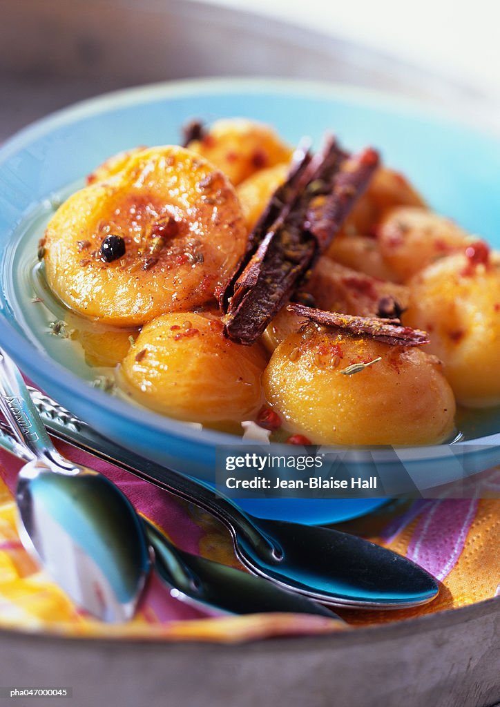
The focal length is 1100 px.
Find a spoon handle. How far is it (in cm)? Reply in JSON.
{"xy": [150, 470], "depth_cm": 25.1}
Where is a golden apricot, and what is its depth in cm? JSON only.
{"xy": [152, 237], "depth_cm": 25.2}
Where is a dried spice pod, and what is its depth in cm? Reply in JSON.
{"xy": [293, 238], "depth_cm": 27.0}
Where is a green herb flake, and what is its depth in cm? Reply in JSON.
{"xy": [358, 366], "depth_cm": 23.7}
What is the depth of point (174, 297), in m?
0.246
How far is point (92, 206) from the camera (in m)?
0.256
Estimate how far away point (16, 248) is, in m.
0.265
